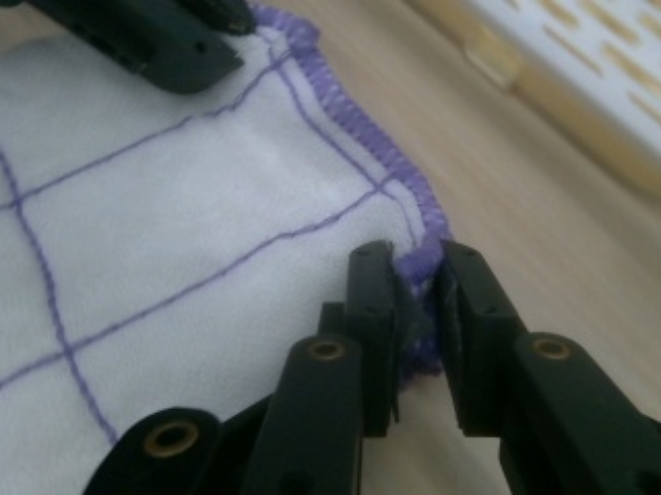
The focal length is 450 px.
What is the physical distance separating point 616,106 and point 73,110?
0.14 m

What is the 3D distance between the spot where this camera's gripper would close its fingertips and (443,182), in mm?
32

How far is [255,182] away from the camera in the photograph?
0.11 metres

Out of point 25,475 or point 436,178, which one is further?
point 436,178

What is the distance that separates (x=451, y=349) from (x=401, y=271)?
0.02 metres

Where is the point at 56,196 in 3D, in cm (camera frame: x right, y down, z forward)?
(-6.2, -1.2, 10.7)

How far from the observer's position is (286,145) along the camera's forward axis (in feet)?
0.36

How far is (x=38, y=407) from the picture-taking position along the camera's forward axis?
0.09 meters

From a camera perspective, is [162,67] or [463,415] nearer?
[463,415]

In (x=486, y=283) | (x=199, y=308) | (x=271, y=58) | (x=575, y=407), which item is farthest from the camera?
(x=271, y=58)

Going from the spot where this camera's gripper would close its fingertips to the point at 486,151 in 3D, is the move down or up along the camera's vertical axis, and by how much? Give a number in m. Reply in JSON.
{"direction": "up", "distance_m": 0.035}

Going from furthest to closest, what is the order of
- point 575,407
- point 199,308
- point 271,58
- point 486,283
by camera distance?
point 271,58
point 199,308
point 486,283
point 575,407

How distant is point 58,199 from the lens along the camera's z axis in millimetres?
107

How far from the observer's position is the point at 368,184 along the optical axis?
10.4 centimetres

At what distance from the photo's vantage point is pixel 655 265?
114mm

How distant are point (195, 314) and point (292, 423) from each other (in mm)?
50

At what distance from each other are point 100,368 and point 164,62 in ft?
0.21

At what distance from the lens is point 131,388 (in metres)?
0.09

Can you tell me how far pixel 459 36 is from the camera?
139 mm

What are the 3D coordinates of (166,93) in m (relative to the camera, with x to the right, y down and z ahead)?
(-0.042, -0.040, 0.119)

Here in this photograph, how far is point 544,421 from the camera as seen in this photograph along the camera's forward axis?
52 millimetres

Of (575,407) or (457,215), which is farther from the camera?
(457,215)

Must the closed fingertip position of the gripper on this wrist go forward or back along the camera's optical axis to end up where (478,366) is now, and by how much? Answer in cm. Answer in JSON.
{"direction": "back", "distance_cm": 4.3}

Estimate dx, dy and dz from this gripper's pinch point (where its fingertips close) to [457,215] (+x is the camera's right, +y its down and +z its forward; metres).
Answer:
(0.017, -0.015, 0.011)

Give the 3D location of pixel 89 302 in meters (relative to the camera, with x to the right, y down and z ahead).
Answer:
(-0.050, 0.011, 0.099)
